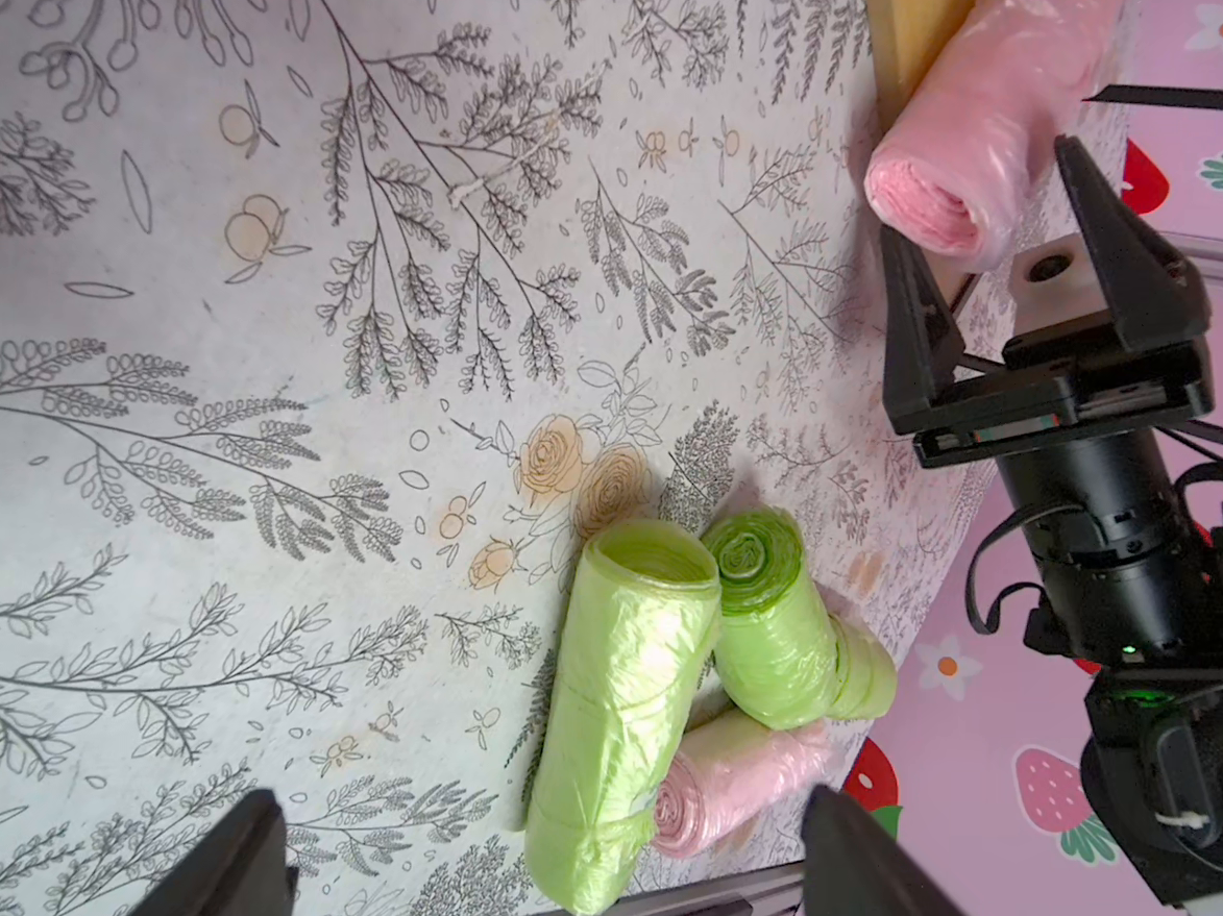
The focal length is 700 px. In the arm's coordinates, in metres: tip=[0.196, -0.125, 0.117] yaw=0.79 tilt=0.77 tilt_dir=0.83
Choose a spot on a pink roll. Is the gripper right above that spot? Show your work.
Pink roll: pixel (998, 63)
Where the gripper would land: (244, 502)
Error right in the picture ≈ 0.287 m
Error up in the picture ≈ 0.086 m
Picture right, in the arm's axes = (cos(yaw), sin(yaw)) = (cos(0.79), sin(0.79)) = (0.704, 0.710)
Picture up, in the arm's axes = (-sin(yaw), cos(yaw)) = (-0.710, 0.704)
Move = error right × picture right + error up × picture up = 0.287 × (0.704, 0.710) + 0.086 × (-0.710, 0.704) = (0.141, 0.264) m
Goal = tip + move = (0.196, -0.125) + (0.141, 0.264) = (0.337, 0.139) m
Distance to move = √(0.141² + 0.264²) = 0.299 m
Lined up (within 0.02 m)? 0.299 ≥ 0.02, so no
